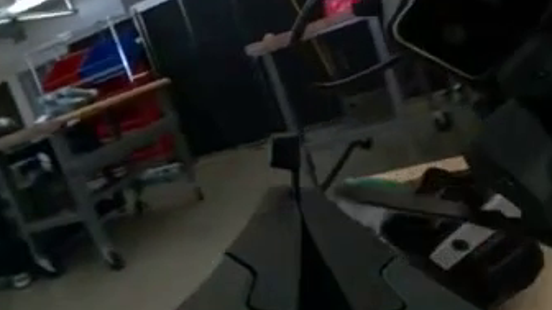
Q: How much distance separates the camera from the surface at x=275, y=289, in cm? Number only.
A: 6.6
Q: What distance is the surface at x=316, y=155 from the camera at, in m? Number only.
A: 3.574
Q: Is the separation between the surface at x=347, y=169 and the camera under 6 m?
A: Yep
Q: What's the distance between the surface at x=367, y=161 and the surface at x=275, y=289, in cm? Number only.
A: 324.1
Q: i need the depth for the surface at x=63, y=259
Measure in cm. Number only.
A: 362.9
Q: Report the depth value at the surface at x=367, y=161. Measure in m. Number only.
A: 3.261
